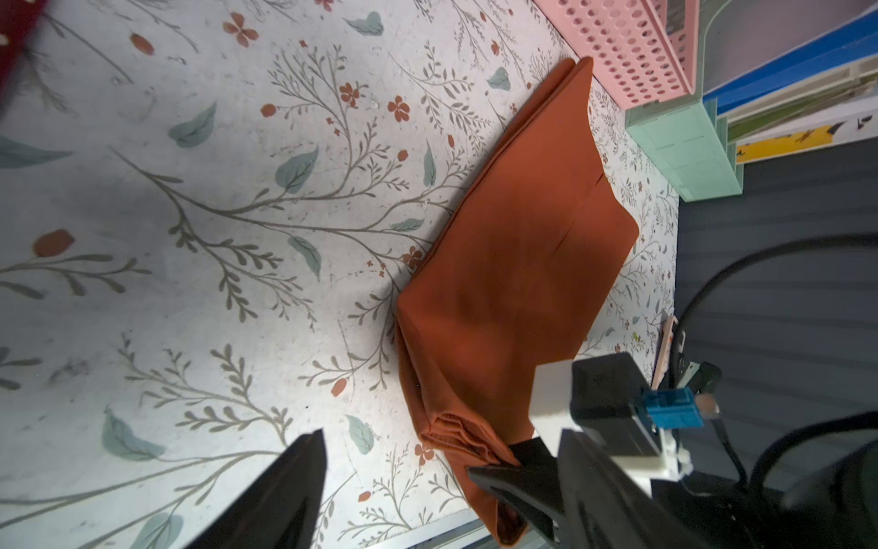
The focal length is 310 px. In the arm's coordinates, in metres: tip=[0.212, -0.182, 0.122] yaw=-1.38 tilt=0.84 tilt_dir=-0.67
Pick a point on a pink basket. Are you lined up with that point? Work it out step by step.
Pink basket: at (614, 31)
Spot straight below the gripper: (317, 373)
Gap right in the image ≈ 0.286 m
Gap up in the image ≈ 0.299 m
Image right, in the arm's axes = (cos(yaw), sin(yaw)) = (cos(-1.38), sin(-1.38)) = (0.190, -0.982)
Image up, in the arm's axes = (-sin(yaw), cos(yaw)) = (0.982, 0.190)
Move = gap right * image right + gap up * image up = 0.286 * (0.190, -0.982) + 0.299 * (0.982, 0.190) = (0.348, -0.224) m
New position = tip + move = (0.212, -0.182) + (0.348, -0.224) = (0.560, -0.406) m
Length of the move = sqrt(0.348^2 + (-0.224)^2) = 0.414 m
Lined up (within 0.02 m)? 0.414 >= 0.02, so no
